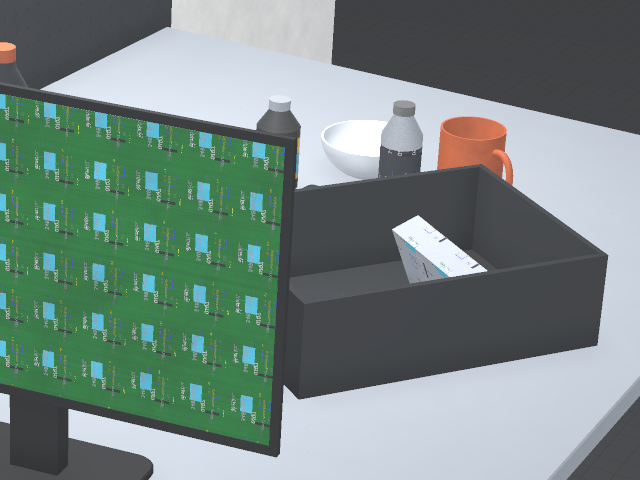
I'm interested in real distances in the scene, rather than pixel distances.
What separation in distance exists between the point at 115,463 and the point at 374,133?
979 mm

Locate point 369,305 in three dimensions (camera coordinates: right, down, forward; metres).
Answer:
(0.056, 0.074, 2.464)

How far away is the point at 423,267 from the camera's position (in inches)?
104.55

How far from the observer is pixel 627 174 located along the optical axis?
10.345 feet

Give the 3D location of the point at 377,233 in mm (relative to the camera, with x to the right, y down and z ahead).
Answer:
(73, -8, 2794)

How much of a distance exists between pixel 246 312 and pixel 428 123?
1240 mm

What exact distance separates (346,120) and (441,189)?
19.81 inches

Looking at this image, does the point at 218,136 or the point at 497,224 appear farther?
the point at 497,224

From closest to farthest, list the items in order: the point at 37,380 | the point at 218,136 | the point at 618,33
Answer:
the point at 218,136
the point at 37,380
the point at 618,33

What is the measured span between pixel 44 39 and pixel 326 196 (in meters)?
0.758

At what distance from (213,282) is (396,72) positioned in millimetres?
3378

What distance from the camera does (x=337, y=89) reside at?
11.185 feet

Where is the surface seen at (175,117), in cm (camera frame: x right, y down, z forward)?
(-13.5, -11.5, 205.3)

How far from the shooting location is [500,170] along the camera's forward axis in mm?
2984

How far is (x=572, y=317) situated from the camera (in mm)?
2605

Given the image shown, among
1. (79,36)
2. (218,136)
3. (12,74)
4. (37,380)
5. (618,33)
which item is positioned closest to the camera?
(218,136)

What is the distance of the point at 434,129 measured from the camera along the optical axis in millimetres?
3274

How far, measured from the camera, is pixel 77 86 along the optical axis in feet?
11.010

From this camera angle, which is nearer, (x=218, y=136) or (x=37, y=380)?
(x=218, y=136)

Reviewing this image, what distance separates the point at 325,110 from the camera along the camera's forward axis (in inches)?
130.77

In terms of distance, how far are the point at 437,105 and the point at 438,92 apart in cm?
5.9

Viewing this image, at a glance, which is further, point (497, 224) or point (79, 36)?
point (79, 36)

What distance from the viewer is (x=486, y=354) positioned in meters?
2.569
